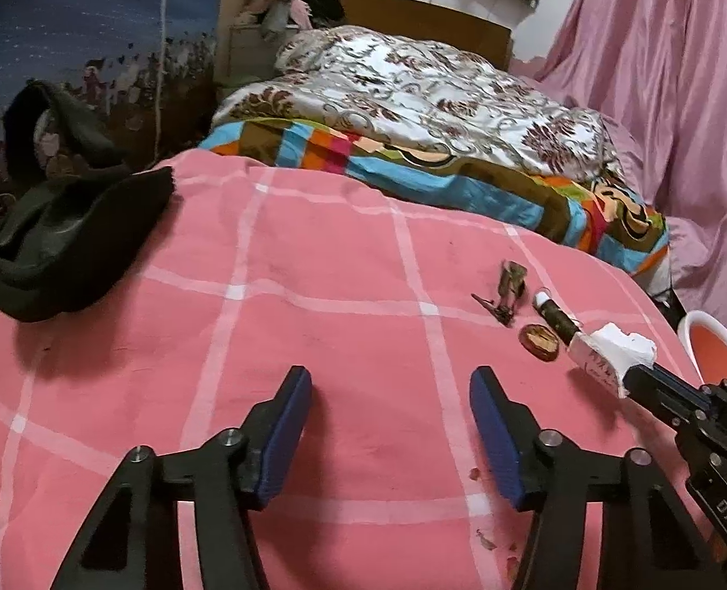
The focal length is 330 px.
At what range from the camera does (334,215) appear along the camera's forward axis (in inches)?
8.93

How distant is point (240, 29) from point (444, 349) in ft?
7.143

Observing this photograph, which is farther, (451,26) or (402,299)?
(451,26)

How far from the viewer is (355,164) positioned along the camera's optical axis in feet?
1.730

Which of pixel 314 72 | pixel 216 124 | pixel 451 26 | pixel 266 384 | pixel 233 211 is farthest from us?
pixel 451 26

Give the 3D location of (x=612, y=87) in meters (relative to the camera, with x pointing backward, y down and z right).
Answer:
(-0.977, -0.978, 1.146)

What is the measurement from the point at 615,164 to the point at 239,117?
3.856 ft

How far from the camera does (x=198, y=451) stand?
7.0cm

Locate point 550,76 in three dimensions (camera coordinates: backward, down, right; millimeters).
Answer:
(-1371, -1275, 1058)

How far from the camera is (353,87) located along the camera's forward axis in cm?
87.2

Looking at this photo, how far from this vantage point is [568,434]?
128 mm

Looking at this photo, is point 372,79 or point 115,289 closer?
point 115,289

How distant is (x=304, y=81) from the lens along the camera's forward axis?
0.774 m

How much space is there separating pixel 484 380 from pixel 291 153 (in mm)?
504

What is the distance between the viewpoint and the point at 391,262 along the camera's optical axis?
203mm

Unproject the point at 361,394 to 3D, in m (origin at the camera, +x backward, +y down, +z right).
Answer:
(-0.135, 0.042, -0.001)

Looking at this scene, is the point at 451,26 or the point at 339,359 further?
the point at 451,26

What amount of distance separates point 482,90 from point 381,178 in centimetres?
86.1

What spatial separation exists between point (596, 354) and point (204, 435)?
18.3 centimetres

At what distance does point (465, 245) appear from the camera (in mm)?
233

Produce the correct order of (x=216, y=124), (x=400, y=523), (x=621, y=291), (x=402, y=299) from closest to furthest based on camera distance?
1. (x=400, y=523)
2. (x=402, y=299)
3. (x=621, y=291)
4. (x=216, y=124)

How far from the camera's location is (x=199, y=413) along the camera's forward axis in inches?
4.49

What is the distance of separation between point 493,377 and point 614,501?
6.2 centimetres
